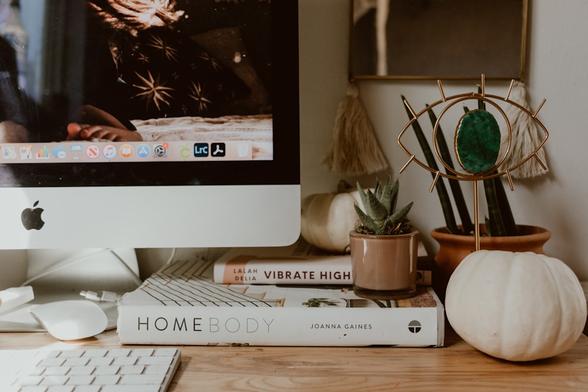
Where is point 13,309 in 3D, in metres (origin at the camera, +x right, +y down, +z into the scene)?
(-0.42, 0.17, 0.69)

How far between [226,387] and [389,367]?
0.18 m

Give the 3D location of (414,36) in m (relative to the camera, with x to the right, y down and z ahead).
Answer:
(0.21, -0.28, 0.82)

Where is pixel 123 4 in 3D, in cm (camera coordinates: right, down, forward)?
(-23, -26, 63)

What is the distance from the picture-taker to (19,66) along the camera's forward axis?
0.63 m

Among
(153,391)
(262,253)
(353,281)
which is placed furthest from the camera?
(262,253)

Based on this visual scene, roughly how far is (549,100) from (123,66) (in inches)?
28.5

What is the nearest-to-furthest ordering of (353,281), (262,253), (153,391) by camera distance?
(153,391) < (353,281) < (262,253)

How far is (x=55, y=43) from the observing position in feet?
2.06

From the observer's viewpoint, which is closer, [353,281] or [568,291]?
[568,291]

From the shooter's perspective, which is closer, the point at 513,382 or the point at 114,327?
the point at 513,382

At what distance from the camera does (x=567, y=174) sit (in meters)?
0.84

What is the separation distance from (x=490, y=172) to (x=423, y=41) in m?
0.31

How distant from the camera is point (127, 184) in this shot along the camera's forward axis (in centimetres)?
63

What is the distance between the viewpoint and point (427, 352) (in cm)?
56

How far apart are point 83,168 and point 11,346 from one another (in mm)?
243

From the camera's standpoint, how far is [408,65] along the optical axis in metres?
0.83

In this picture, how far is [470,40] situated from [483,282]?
1.59 feet

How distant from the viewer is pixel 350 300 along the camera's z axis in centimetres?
59

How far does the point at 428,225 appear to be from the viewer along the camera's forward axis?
87 centimetres

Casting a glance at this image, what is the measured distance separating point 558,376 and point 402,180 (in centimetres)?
43

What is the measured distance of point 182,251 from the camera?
0.88 m

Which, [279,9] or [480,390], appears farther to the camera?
[279,9]
